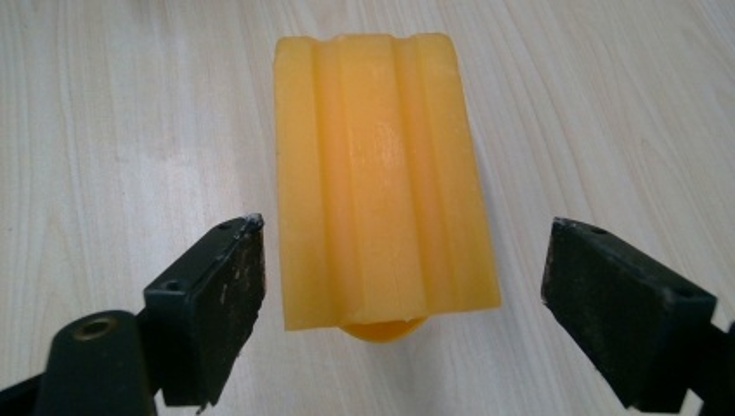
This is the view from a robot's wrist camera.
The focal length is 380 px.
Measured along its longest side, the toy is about 11.7 centimeters.
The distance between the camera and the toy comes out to 13.0 centimeters.
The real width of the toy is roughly 7.0 centimeters.
